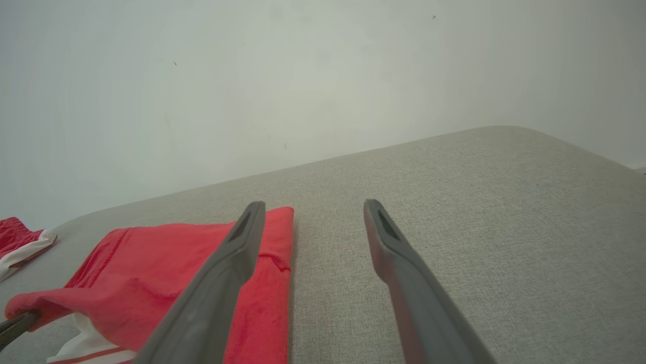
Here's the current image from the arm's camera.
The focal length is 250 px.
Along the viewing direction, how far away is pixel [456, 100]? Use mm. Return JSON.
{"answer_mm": 567}
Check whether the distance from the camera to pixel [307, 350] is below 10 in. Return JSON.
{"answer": true}
